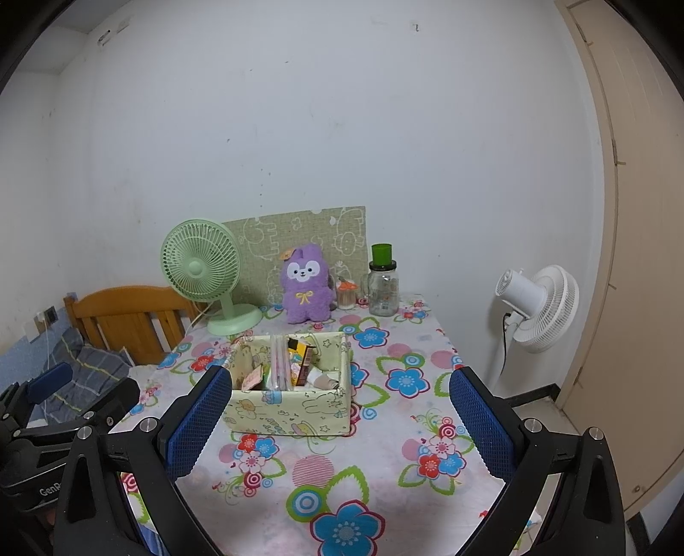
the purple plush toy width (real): 12.5 centimetres
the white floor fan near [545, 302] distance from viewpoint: 60.6 centimetres
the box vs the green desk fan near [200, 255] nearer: the box
